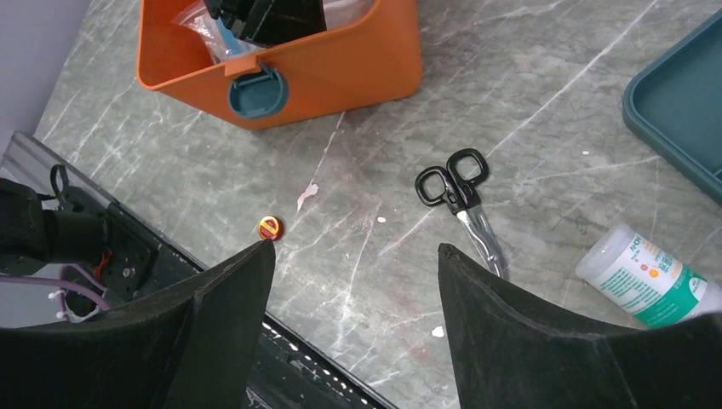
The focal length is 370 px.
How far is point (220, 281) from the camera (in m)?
0.10
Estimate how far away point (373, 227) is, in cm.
33.8
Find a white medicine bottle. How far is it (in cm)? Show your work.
Location: (647, 276)
Edge pixels: (631, 313), (670, 254)
Size in pixels = √((670 - 631)² + (313 - 254)²) = 71 px
Actual size ≈ 4.3 cm
Distance = focal length × actual size / size in pixels = 370 × 4.3 / 71 = 22.4 cm
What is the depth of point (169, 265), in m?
0.42
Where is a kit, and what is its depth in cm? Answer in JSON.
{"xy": [340, 68], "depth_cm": 27.6}
